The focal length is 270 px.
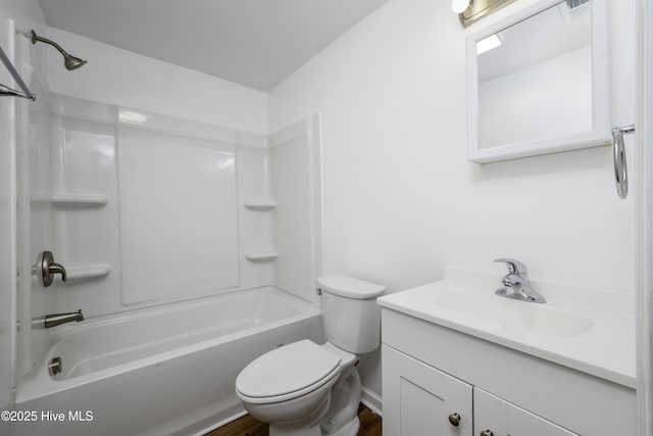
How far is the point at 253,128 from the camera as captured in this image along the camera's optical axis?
2.51m

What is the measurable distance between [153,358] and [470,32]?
2060 millimetres

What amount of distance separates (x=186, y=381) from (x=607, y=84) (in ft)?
6.68

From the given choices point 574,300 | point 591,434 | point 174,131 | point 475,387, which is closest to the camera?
point 591,434

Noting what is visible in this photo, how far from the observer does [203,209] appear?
2.20 meters

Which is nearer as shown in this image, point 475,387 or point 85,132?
point 475,387

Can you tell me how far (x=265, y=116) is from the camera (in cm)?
258

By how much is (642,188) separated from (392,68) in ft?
4.55

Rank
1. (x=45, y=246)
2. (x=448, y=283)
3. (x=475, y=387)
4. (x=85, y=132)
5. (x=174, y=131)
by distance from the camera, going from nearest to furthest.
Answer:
1. (x=475, y=387)
2. (x=448, y=283)
3. (x=45, y=246)
4. (x=85, y=132)
5. (x=174, y=131)

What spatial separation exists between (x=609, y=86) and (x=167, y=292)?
2590 millimetres

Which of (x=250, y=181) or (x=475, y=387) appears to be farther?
(x=250, y=181)

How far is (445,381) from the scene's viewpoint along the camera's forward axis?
0.81 metres

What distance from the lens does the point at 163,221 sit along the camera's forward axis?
6.65 feet

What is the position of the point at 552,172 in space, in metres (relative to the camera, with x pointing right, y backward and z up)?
(0.80, -0.94, 0.16)

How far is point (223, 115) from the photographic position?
2336mm

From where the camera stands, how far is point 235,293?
2340 mm

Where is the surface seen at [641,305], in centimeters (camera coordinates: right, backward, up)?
(39, -33, -11)

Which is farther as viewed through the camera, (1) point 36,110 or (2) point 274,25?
(2) point 274,25

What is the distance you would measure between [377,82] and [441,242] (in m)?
0.98

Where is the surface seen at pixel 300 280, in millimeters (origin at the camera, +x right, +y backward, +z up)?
(-213, -2180, -511)

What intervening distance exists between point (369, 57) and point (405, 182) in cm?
81

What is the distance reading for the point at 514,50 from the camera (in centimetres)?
101

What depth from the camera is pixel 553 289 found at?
36.5 inches
